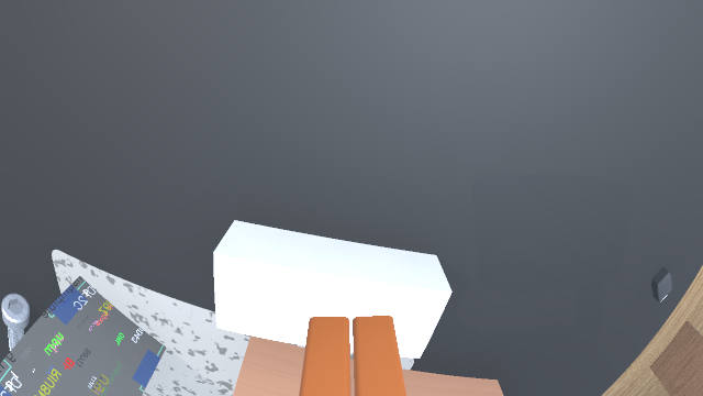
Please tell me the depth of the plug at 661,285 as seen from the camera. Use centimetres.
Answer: ~14.2 centimetres
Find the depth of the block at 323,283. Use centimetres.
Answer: ~10.6 centimetres
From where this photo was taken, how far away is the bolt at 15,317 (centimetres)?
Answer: ~13.6 centimetres
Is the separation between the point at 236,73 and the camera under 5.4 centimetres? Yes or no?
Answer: no
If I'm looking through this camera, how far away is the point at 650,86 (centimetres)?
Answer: ~10.4 centimetres
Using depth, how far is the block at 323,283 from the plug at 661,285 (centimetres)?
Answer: ~21.8 centimetres
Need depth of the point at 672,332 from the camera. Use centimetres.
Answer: ~122.3 centimetres
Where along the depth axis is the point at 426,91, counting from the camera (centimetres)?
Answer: ~10.9 centimetres
